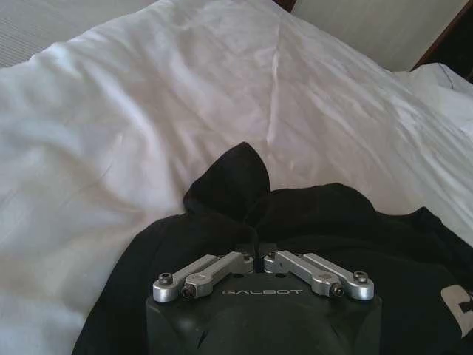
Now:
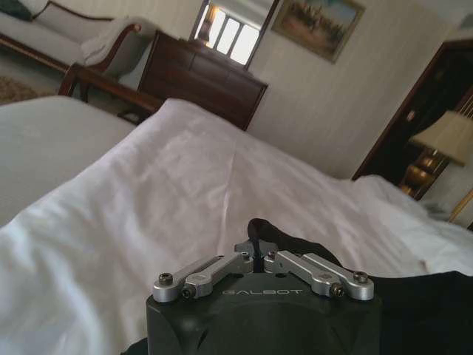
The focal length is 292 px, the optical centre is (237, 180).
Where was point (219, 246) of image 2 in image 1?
[273, 95]
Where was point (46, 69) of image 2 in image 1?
out of view
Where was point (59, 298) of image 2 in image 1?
[110, 106]
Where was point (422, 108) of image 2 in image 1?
out of view
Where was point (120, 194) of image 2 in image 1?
[161, 36]
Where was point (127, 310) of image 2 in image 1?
[182, 129]
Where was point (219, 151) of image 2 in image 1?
[263, 20]
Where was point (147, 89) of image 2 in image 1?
out of view
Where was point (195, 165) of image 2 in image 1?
[238, 28]
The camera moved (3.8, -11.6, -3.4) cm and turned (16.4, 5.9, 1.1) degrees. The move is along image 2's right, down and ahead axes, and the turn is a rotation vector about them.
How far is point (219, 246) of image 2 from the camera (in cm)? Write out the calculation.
Match in image 1: (273, 95)
Lens distortion: small
With the camera's turn undone = (273, 95) rotated by (-16.4, -5.9, -1.1) degrees = (241, 181)
Parallax in y = 181 - 246 = -65 px
Pixels from centre = 181 - 180 = 1 px
Depth = (focal length * move down - pixels from centre * move ahead) / parallax = (292 * (-11.6) - 1 * (-3.4)) / (-65) = (-3387.2 - (-3.4)) / (-65) = -3383.8 / (-65) = 52.1 cm
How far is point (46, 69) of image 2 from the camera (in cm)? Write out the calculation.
Match in image 1: out of view, so can't triangulate
Estimated depth ~ 293.4 cm
